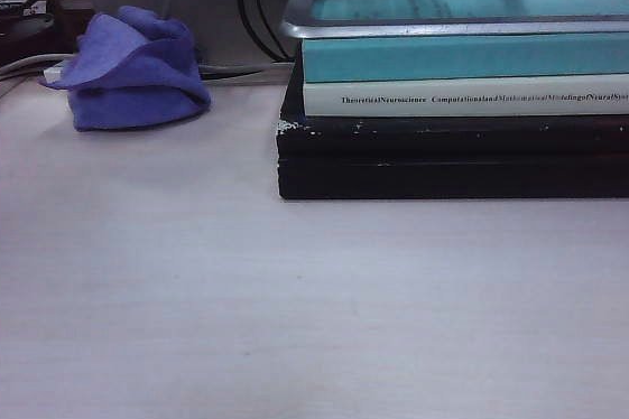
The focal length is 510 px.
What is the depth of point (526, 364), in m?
0.249
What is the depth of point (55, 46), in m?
0.583
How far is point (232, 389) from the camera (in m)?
0.242
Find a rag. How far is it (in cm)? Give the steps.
Pixel: (135, 67)
Endpoints: (62, 89), (194, 52)
Apparent size = sqrt((194 - 62)^2 + (89 - 52)^2) = 137 px
Physical size ≈ 12.1 cm
Distance from the camera = focal length * physical size / apparent size = 510 * 12.1 / 137 = 45.0 cm
